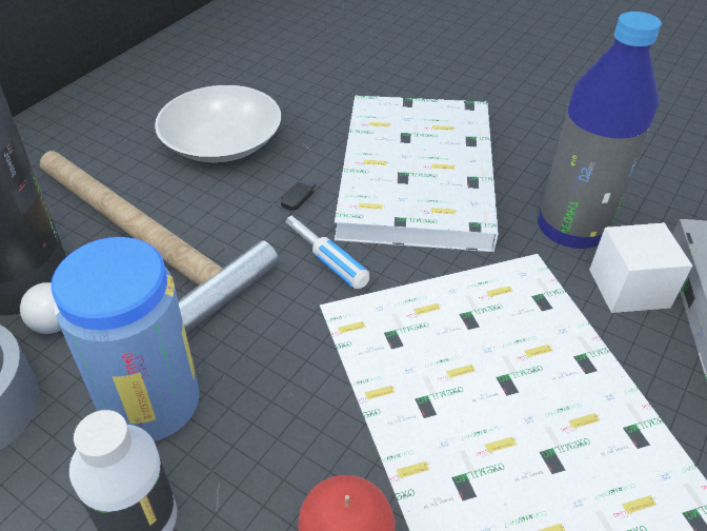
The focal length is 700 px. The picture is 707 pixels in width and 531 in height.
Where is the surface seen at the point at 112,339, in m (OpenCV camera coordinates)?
(-0.147, 0.045, 0.417)

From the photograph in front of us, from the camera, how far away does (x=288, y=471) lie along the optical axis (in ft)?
1.627

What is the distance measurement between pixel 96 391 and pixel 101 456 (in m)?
0.091

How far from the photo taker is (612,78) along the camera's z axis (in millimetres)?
555

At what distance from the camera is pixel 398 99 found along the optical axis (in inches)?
31.29

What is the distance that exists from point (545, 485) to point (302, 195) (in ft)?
1.155

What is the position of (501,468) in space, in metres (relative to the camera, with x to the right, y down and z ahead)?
(0.104, 0.144, 0.503)

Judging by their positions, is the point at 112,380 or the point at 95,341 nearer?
the point at 95,341

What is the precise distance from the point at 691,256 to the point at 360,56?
48.7cm

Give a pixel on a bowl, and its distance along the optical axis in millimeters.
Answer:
(218,122), 793 millimeters

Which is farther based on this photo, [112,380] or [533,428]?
[533,428]

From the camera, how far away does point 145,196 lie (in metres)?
0.706

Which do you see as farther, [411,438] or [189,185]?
[189,185]

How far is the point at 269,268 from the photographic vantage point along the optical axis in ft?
2.042

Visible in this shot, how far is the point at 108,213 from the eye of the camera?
65.9cm

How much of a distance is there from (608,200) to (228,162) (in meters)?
0.382

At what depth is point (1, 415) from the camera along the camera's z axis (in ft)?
1.592

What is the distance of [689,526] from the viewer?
18.81 inches

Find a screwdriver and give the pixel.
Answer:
(332, 256)
